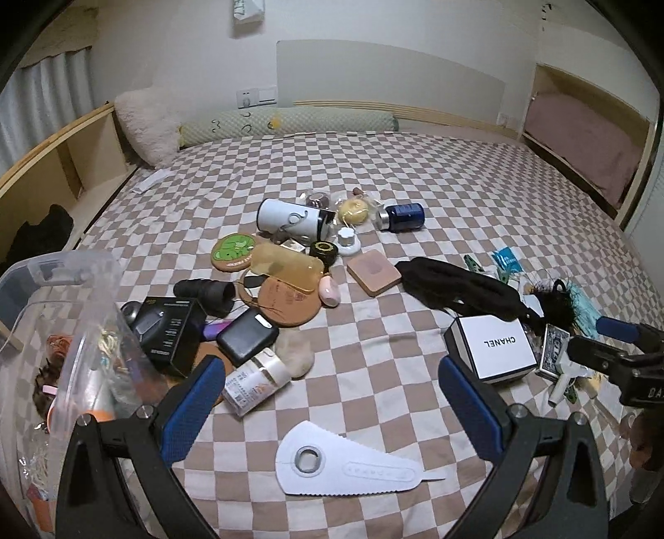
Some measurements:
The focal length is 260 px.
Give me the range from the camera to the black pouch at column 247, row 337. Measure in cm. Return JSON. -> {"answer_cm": 31.9}
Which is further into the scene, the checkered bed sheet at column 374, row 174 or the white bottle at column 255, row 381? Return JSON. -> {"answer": "checkered bed sheet"}
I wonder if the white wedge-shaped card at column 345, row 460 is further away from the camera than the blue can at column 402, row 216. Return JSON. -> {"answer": false}
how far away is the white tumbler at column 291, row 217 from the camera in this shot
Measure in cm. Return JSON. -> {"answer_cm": 42.1}
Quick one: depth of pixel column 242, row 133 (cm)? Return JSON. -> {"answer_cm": 81.3}
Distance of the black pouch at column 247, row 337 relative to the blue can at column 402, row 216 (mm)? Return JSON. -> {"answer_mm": 348}
